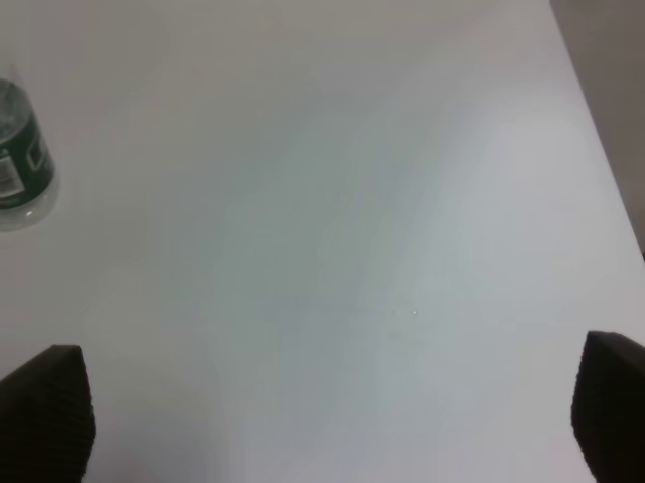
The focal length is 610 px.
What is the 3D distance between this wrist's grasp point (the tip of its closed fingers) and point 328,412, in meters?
0.231

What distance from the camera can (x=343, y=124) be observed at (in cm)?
48.2

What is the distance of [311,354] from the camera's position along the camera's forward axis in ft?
1.187

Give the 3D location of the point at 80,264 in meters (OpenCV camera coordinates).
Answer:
(-0.153, 0.014, 0.386)

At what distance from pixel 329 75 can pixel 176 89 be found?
12.5cm

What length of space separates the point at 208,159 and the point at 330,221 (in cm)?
10.3

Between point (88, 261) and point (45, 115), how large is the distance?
0.139 metres

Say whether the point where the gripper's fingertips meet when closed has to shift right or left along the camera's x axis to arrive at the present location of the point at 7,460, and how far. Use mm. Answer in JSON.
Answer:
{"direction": "left", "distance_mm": 48}

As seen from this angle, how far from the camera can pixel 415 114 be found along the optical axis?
496mm

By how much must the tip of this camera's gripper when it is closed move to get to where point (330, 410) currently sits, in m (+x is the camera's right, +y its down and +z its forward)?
(0.000, 0.064, 0.223)

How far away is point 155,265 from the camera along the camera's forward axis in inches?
15.35

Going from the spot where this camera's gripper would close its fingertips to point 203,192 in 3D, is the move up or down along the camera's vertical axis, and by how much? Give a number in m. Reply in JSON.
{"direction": "up", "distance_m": 0.064}

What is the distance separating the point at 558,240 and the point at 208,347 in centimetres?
24.9

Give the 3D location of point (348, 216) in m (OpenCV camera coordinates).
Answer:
(0.016, -0.018, 0.427)

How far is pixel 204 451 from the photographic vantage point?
32.5 cm

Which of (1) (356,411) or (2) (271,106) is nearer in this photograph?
(1) (356,411)

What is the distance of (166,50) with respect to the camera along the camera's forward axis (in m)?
0.512

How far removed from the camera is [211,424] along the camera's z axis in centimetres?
33.3

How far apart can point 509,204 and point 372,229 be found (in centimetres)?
10.5

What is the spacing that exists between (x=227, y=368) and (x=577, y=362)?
209mm

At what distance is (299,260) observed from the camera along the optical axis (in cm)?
40.2

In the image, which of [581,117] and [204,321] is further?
[581,117]

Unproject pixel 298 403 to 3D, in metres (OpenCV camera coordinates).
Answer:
(-0.015, 0.090, 0.344)

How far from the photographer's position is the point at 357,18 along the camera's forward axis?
56.5cm
